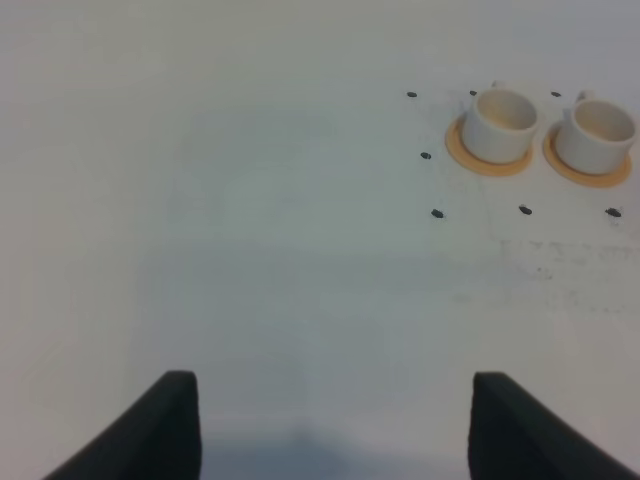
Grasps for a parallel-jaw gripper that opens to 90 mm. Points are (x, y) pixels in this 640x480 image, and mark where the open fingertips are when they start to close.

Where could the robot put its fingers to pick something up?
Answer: [[450, 122], [543, 152]]

